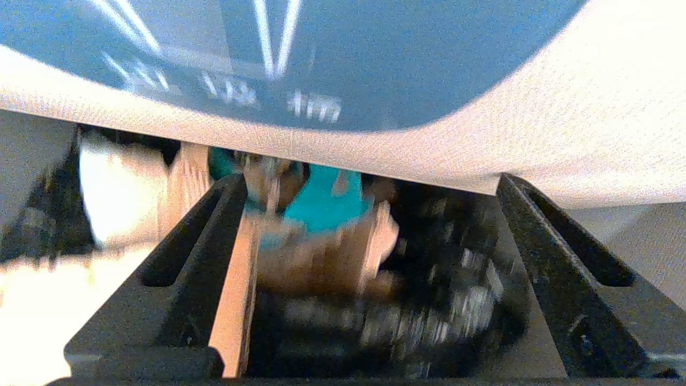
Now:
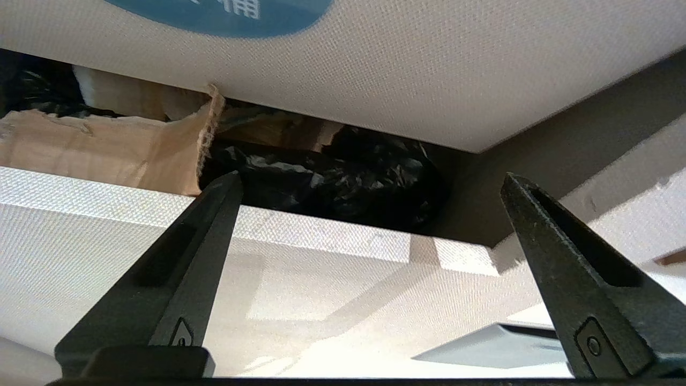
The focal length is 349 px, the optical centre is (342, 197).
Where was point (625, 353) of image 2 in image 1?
on the gripper
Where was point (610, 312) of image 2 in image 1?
on the gripper
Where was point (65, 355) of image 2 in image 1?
on the gripper
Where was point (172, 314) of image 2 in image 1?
on the gripper
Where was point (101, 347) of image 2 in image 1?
on the gripper
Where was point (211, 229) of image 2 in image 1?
on the gripper
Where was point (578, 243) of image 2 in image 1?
on the gripper
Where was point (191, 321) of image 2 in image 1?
on the gripper
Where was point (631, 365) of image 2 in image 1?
on the gripper
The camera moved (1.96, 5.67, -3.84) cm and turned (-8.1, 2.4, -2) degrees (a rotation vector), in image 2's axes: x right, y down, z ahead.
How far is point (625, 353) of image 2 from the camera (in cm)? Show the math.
In image 1: it moves with the camera, so can't triangulate
Estimated depth ≈ 6.8 cm
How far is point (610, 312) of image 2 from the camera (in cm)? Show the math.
In image 1: it moves with the camera, so can't triangulate
Estimated depth ≈ 7.2 cm
